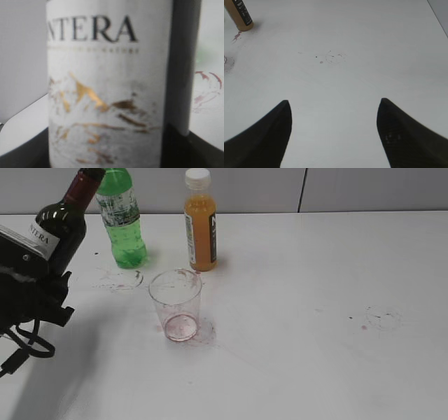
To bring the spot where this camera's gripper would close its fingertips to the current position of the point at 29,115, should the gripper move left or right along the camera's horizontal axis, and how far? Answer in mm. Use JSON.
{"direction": "left", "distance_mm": 224}

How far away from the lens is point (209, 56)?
25.3 cm

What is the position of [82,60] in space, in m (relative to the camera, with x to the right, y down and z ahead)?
(-0.011, -0.007, 0.060)

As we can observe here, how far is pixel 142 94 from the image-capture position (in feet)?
0.200

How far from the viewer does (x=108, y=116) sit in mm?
61

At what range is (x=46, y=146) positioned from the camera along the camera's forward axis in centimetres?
7.7

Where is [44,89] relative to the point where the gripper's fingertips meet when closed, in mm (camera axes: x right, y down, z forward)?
(-206, -3, 390)

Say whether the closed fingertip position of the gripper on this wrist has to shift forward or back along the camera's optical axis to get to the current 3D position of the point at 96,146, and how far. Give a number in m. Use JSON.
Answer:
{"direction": "back", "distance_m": 0.057}

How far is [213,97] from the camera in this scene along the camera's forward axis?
0.206 meters

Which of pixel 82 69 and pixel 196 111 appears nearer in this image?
pixel 82 69

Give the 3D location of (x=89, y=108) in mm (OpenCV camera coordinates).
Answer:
(-8, 11, 61)

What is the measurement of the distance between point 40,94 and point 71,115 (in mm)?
497

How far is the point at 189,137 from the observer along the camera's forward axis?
8.5 cm

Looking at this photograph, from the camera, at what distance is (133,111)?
6.1 centimetres

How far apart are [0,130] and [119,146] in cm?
54.1

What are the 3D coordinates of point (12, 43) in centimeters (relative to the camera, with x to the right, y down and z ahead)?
(-24.9, -8.9, 42.8)

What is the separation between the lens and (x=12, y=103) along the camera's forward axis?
1.668 feet

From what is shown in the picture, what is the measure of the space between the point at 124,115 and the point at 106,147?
1.4 centimetres

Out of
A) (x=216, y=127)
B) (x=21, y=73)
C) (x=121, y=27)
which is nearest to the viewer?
(x=121, y=27)

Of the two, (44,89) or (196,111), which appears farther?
(44,89)

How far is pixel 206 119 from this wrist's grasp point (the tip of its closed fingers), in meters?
0.122

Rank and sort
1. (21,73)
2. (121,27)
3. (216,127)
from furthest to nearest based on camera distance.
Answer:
(21,73) > (216,127) > (121,27)

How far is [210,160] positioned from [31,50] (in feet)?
1.537

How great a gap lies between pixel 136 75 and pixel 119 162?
33 mm

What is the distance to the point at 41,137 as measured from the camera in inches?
3.34

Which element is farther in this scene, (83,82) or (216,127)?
(216,127)

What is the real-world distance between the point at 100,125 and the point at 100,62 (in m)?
0.022
